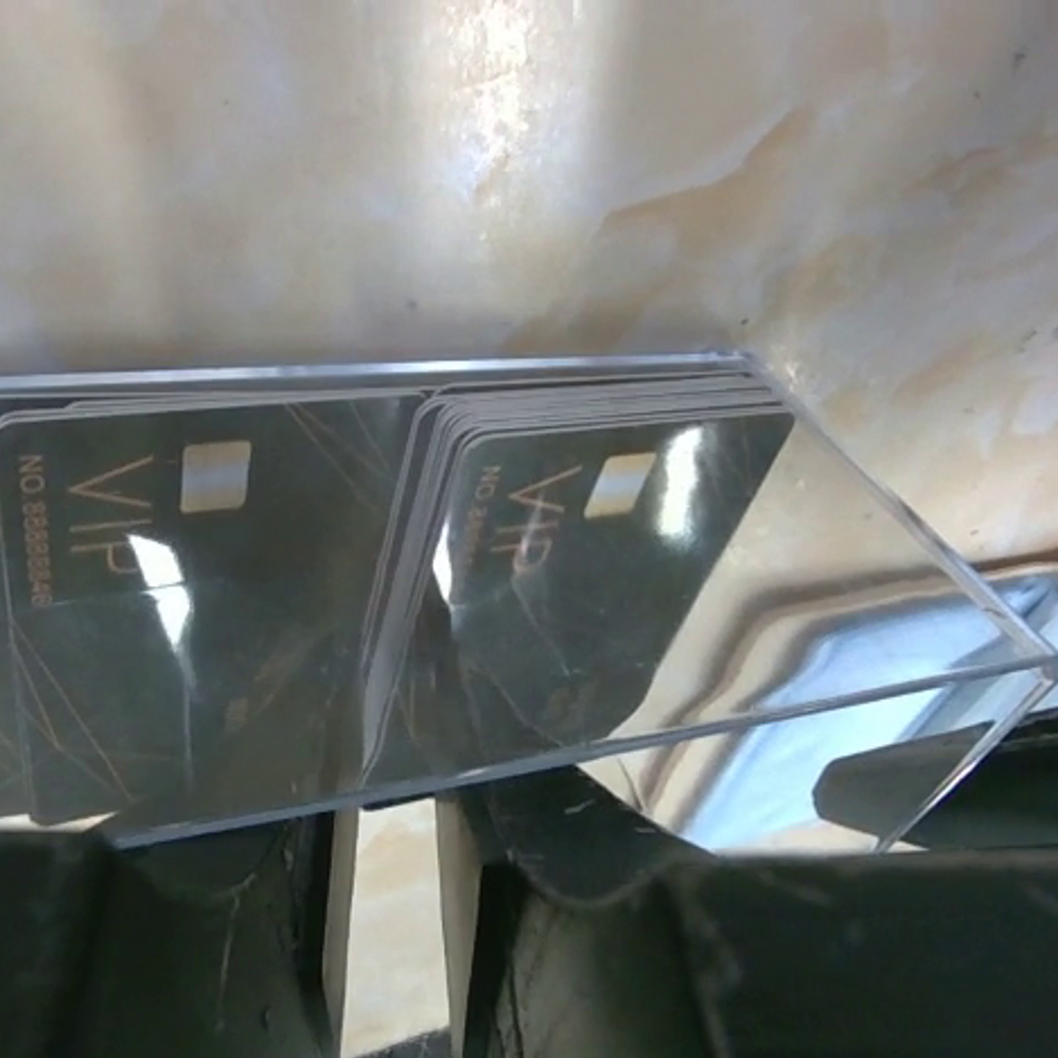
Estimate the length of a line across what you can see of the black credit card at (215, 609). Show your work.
Real span ≈ 4.5 cm
Edges: (13, 622), (367, 600)
Span in pixels = √((367 - 13)² + (622 - 600)²) = 355 px
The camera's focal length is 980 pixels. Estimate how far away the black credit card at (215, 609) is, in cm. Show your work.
Distance = focal length × real span / span in pixels = 980 × 4.5 / 355 = 12.4 cm
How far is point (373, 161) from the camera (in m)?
0.109
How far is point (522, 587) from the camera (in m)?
0.124
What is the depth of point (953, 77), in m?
0.125
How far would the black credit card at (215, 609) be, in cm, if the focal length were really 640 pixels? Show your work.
Distance = focal length × real span / span in pixels = 640 × 4.5 / 355 = 8.1 cm
